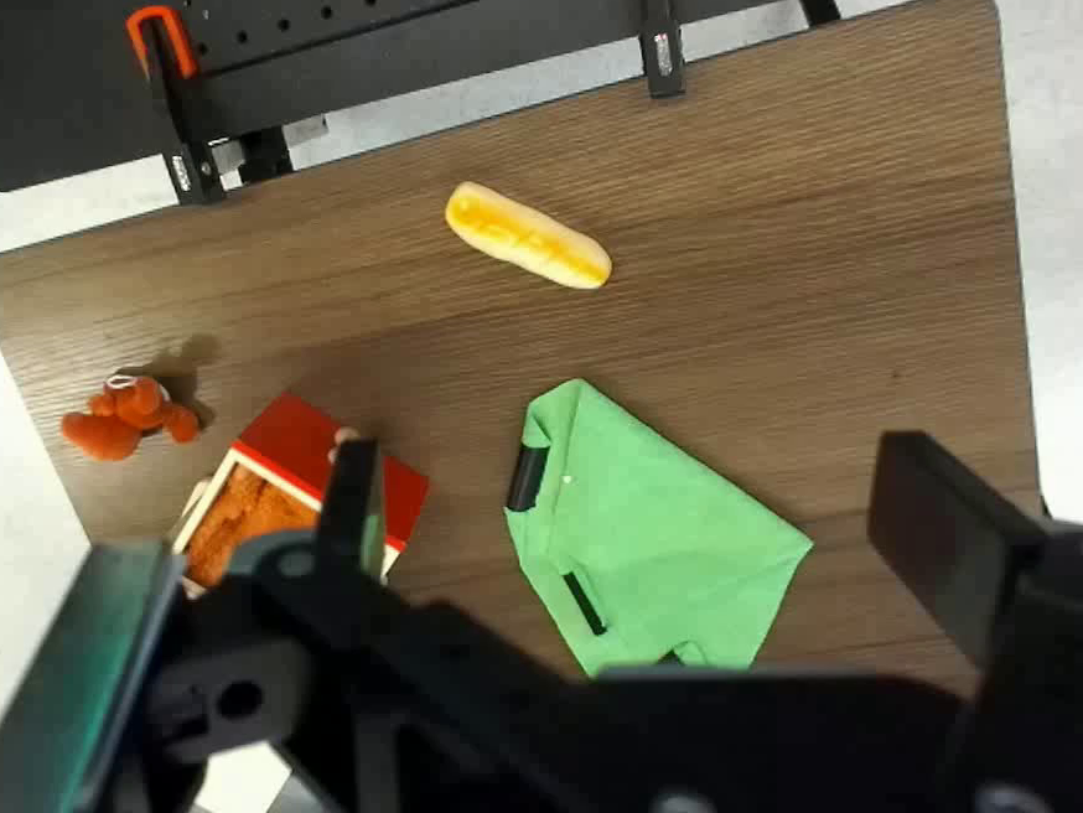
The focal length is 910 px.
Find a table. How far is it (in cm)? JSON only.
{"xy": [801, 229], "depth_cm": 50.3}
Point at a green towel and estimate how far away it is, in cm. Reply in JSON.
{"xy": [666, 527], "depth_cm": 56.8}
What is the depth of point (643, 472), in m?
0.559
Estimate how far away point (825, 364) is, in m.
0.527
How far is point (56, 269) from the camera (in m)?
0.609
